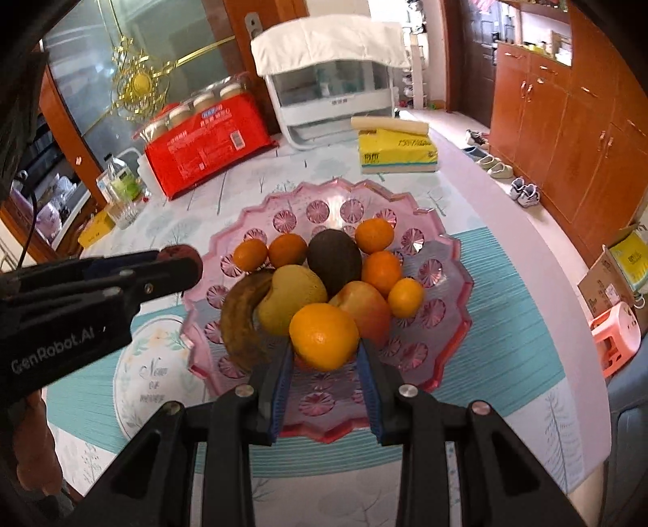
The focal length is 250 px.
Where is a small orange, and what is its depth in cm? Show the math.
Location: (248, 257)
Endpoints: (238, 267), (262, 242)
Span in pixels = √((262 − 238)² + (267 − 242)²) = 35 px
Physical span ≈ 3.8 cm
Depth = focal length × physical span / span in pixels = 250 × 3.8 / 35 = 27.1 cm
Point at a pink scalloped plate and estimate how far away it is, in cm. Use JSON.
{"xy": [325, 408], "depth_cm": 16.5}
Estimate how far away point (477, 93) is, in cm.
177.8
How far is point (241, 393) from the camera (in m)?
0.077
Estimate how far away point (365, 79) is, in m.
0.379
